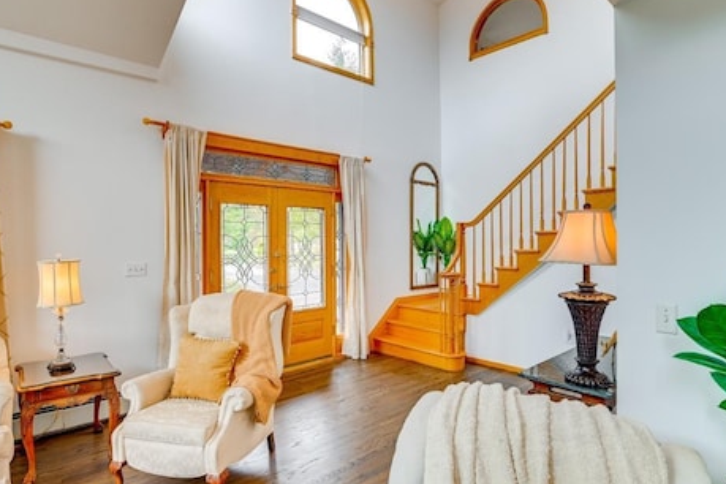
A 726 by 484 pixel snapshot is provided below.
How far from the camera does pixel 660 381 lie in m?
1.73

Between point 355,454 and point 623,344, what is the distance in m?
1.84

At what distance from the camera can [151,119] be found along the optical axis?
12.0 feet

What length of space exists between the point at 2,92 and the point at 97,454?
2.54 meters

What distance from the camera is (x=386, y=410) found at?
142 inches

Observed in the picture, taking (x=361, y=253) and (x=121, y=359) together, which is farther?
(x=361, y=253)

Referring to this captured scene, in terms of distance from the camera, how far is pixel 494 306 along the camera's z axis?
483 cm

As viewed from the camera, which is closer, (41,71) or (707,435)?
(707,435)

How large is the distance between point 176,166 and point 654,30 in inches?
134

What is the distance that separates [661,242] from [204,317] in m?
2.58

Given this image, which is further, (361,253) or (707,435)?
(361,253)

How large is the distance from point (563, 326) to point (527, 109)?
8.97ft

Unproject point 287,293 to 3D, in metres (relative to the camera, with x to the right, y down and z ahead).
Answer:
(-0.83, 0.56, 4.78)

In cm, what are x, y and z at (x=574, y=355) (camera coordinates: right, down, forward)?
(131, 70, 268)

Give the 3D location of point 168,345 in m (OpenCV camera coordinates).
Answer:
(-1.62, 0.86, 3.62)

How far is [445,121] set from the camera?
630 cm

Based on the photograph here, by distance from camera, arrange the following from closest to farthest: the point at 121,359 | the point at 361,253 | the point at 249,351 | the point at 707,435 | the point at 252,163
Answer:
the point at 707,435, the point at 249,351, the point at 121,359, the point at 252,163, the point at 361,253

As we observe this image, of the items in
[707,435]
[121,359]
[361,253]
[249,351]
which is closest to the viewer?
[707,435]

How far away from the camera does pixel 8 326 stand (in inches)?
120

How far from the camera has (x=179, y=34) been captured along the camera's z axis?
3.88 meters

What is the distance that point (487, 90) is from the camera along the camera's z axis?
19.1ft

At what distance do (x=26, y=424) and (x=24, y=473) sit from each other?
0.40 meters

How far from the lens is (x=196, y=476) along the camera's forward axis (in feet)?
7.70
